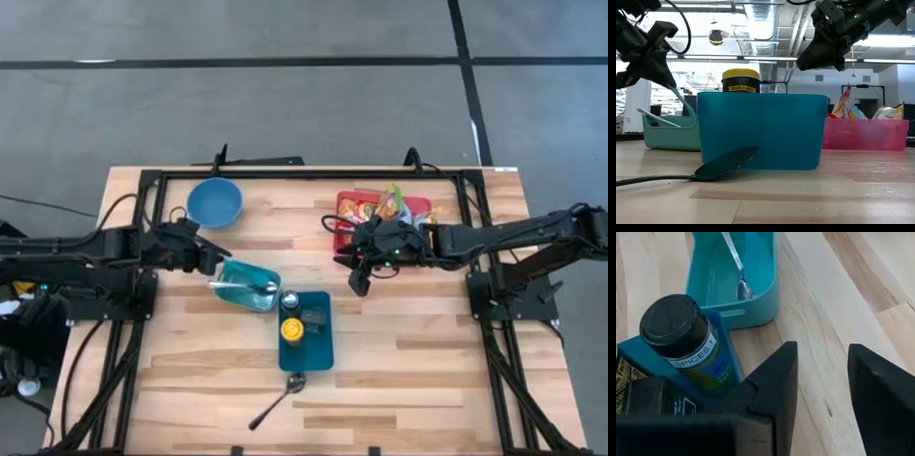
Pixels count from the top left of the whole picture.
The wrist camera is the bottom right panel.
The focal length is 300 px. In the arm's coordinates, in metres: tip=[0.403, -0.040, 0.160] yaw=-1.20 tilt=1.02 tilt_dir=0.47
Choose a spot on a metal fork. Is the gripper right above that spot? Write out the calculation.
Metal fork: at (726, 232)
Spot straight below the gripper: (842, 454)
Error right in the picture ≈ -0.116 m
Error up in the picture ≈ 0.237 m
Picture right, in the arm's axes = (cos(yaw), sin(yaw)) = (cos(-1.20), sin(-1.20)) = (0.362, -0.932)
Picture up, in the arm's axes = (-sin(yaw), cos(yaw)) = (0.932, 0.362)
Move = error right × picture right + error up × picture up = -0.116 × (0.362, -0.932) + 0.237 × (0.932, 0.362) = (0.179, 0.194) m
Target = tip + move = (0.403, -0.040) + (0.179, 0.194) = (0.582, 0.154) m
Distance to move = √(0.179² + 0.194²) = 0.264 m
Lined up (within 0.02 m)? 0.264 ≥ 0.02, so no
